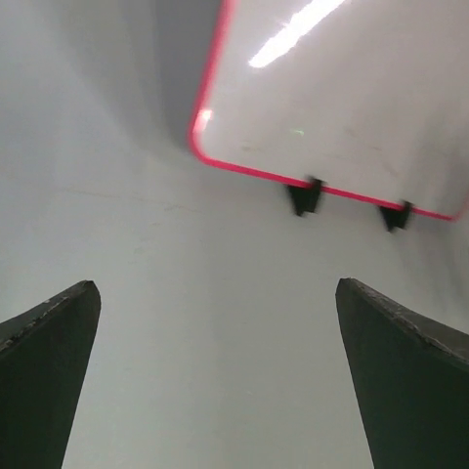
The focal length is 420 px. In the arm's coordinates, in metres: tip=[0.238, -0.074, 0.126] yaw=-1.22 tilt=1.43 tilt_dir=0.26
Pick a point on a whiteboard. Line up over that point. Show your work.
Whiteboard: pixel (360, 95)
Where the gripper would land: (99, 362)
Offset right in the image: about 0.175 m
Offset up in the image: about 0.240 m
Image right, in the arm's axes = (cos(yaw), sin(yaw)) = (cos(-1.22), sin(-1.22)) = (0.344, -0.939)
Image up, in the arm's axes = (-sin(yaw), cos(yaw)) = (0.939, 0.344)
Move = offset right * image right + offset up * image up = 0.175 * (0.344, -0.939) + 0.240 * (0.939, 0.344) = (0.286, -0.082) m
New position = tip + move = (0.238, -0.074) + (0.286, -0.082) = (0.524, -0.156) m
Distance to move = sqrt(0.286^2 + (-0.082)^2) = 0.298 m
Lined up before moving (within 0.02 m)? 0.298 >= 0.02, so no
